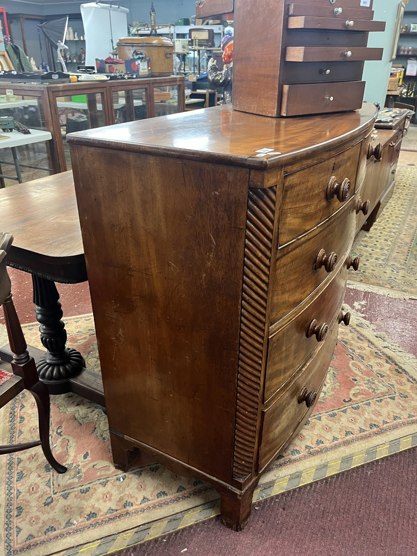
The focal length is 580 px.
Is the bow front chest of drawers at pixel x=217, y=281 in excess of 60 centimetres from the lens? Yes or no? yes
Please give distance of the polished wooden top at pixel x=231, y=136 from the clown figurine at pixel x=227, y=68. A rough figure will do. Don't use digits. ninety-two centimetres
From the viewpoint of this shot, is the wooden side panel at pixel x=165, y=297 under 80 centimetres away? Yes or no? no
